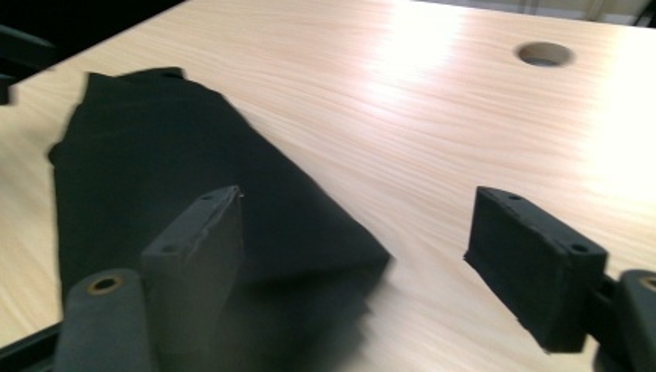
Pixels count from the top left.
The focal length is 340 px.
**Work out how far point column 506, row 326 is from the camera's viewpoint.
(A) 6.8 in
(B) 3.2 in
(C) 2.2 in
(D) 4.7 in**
A

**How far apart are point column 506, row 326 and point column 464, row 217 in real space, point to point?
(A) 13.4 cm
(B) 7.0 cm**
B

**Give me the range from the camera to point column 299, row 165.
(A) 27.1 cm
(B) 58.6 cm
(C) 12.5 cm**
A

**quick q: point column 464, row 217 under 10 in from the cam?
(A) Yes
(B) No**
A

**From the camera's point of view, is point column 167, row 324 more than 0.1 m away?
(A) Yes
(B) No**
B

